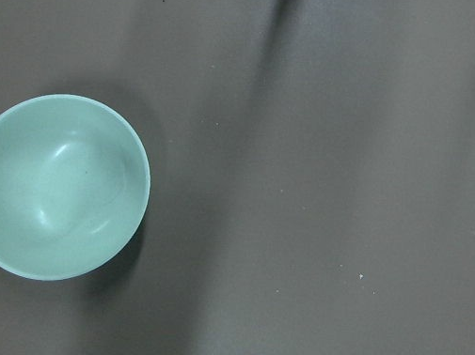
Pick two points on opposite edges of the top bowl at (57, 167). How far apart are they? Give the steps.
Physical size ≈ 13.5 cm
Edge pixels: (57, 95), (57, 279)
Size in pixels = 279 - 95 = 184 px
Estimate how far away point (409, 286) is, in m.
0.38
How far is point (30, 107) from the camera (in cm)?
33.1
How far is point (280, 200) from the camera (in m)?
0.38
